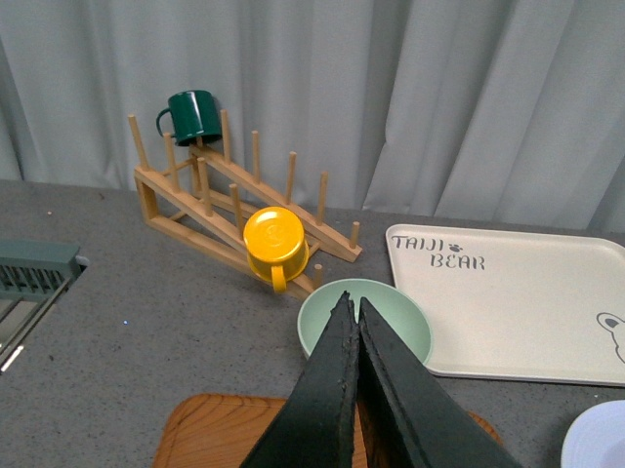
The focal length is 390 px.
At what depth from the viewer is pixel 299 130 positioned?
0.606 metres

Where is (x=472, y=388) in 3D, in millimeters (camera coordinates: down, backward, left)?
(157, -409, -169)

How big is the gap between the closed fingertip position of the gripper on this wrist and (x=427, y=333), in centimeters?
32.5

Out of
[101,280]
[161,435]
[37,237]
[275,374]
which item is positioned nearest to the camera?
[161,435]

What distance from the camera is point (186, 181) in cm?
63.2

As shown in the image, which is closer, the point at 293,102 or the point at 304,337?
the point at 304,337

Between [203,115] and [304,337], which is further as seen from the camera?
[203,115]

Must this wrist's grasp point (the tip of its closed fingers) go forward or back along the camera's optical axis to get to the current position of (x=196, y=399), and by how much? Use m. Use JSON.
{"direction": "forward", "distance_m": 0.263}

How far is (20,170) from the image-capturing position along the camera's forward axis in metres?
0.691

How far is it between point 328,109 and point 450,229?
10.89 inches

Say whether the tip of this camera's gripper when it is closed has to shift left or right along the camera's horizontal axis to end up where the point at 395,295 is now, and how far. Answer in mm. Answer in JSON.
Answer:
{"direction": "right", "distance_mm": 83}

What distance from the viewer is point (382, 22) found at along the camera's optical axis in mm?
522

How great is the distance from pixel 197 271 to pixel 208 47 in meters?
0.321

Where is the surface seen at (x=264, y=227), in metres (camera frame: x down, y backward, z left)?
(-0.013, -0.423, 0.052)

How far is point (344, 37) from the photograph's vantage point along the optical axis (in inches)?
20.32

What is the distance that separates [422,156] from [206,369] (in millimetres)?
447

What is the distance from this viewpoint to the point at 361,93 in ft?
1.837

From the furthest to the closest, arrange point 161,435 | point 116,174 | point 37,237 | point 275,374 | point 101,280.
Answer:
point 116,174, point 37,237, point 101,280, point 275,374, point 161,435

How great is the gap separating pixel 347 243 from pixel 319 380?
49.4cm

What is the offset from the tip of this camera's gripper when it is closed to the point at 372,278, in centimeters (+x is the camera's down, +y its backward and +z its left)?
(3.5, -43.8, -7.3)

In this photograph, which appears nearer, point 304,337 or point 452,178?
point 304,337

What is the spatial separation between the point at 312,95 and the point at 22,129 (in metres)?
0.492

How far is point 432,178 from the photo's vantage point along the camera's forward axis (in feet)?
2.132

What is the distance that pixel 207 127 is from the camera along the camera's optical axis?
0.583m

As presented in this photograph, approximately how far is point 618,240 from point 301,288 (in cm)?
58.1

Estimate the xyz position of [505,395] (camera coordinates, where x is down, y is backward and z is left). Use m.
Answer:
(0.164, -0.406, -0.203)

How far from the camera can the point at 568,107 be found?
0.562 metres
